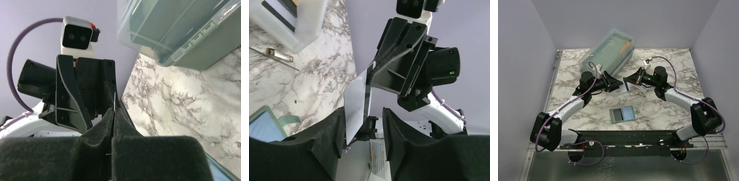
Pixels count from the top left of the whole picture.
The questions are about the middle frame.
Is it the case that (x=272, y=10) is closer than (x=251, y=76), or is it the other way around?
(x=251, y=76)

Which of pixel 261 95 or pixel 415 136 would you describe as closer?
pixel 415 136

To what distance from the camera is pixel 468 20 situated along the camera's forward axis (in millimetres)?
573

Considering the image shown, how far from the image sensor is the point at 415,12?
8.72 inches

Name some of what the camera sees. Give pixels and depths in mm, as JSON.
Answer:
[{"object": "card", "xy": [355, 102], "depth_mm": 145}]

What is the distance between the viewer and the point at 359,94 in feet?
0.476

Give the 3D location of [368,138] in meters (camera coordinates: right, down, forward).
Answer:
(-0.009, 0.165, 0.530)

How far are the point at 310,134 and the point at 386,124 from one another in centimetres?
6.4

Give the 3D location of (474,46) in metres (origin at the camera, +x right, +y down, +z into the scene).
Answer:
(0.424, -0.187, 0.598)

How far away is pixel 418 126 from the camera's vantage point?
1.669ft

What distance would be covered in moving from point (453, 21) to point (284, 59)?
63.1cm

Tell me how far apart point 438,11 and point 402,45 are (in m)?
0.554

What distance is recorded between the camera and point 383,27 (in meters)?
0.692

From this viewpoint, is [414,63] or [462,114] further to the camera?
[462,114]

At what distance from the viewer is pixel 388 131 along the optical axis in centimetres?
10.9

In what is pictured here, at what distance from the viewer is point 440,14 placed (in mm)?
603

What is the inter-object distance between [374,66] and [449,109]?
34.8 cm

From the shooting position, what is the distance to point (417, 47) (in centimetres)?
20.3
